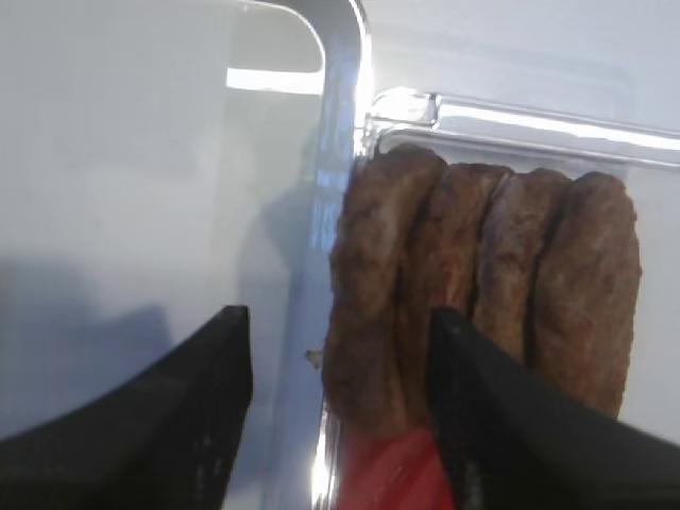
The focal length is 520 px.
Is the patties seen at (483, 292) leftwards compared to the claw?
no
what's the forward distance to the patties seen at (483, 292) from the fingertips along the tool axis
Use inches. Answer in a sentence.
Only counting the approach direction, the patties seen at (483, 292) are forward of the fingertip plane by 0.9 in.
